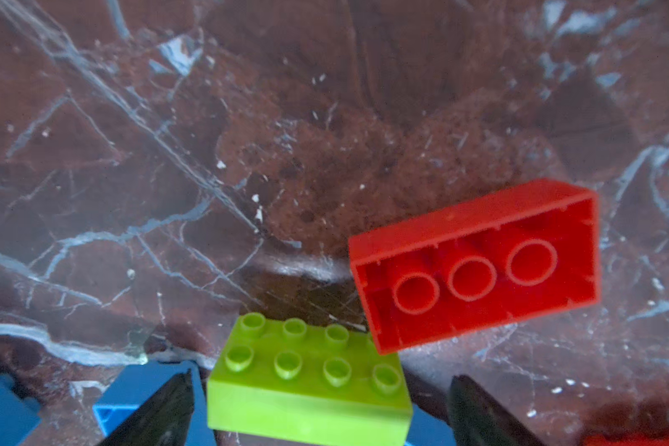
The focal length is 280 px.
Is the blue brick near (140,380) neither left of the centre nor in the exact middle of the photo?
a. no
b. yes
a. no
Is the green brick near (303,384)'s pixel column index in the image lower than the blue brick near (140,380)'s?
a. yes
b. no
b. no
